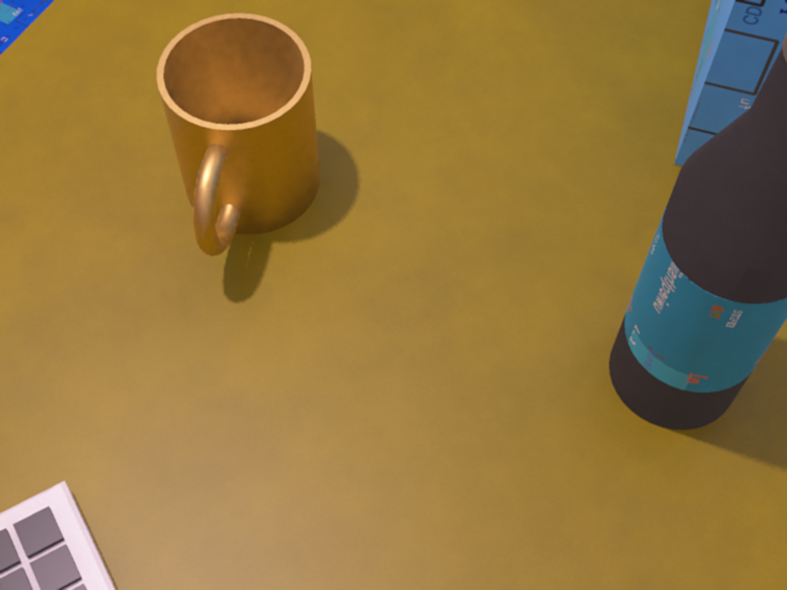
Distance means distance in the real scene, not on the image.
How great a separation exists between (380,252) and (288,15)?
170 mm

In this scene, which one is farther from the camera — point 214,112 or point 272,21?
point 214,112

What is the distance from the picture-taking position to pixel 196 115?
0.556 metres

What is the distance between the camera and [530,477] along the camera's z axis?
1.608ft

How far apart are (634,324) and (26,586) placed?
27.3 centimetres

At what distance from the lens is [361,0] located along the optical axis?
2.091 feet

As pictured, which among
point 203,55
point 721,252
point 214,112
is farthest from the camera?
point 214,112

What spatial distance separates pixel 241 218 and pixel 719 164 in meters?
0.250

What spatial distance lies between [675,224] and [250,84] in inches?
9.75

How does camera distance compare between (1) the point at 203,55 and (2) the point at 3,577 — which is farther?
(1) the point at 203,55

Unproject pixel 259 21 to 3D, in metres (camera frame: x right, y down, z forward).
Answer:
(-0.063, -0.128, 0.517)

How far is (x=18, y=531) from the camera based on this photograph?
458mm

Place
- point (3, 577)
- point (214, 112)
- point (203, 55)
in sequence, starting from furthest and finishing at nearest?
point (214, 112) > point (203, 55) > point (3, 577)

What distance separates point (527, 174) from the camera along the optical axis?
575 millimetres

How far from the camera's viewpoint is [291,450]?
1.626 feet

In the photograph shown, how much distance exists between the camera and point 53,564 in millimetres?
451

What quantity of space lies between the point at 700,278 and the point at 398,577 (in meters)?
0.179

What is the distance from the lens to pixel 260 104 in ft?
1.870

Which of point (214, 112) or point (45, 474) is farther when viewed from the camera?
point (214, 112)

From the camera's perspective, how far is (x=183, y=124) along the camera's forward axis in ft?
1.611

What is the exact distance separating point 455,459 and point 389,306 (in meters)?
0.085

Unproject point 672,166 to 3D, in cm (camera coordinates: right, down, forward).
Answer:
(14.6, -6.7, 57.8)

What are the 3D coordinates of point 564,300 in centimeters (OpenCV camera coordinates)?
(8.3, 0.3, 53.6)
